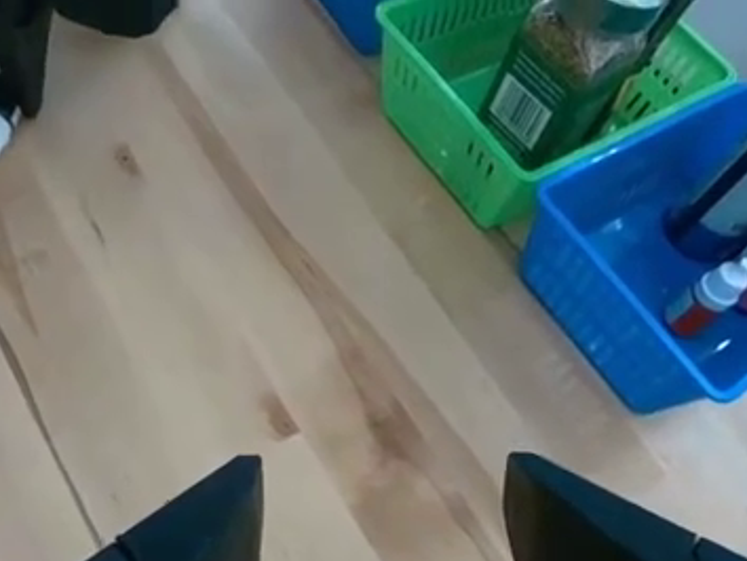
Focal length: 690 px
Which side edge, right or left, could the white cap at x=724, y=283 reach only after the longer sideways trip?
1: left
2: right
1
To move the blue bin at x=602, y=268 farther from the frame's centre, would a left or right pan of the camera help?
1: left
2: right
1
